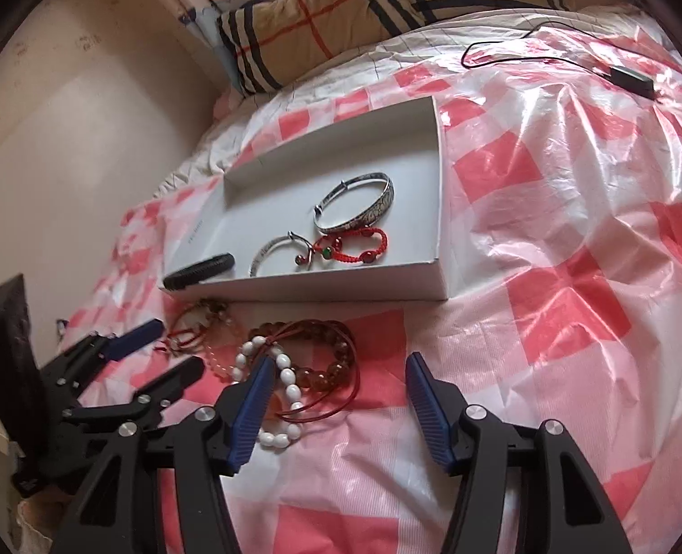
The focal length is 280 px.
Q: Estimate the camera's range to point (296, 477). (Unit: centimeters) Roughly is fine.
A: About 10 cm
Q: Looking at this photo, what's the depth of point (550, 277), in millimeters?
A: About 110 mm
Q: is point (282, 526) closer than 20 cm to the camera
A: Yes
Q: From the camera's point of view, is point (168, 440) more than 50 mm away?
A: Yes
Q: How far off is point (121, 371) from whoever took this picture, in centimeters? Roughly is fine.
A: About 21 cm
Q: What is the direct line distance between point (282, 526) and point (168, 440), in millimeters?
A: About 67 mm
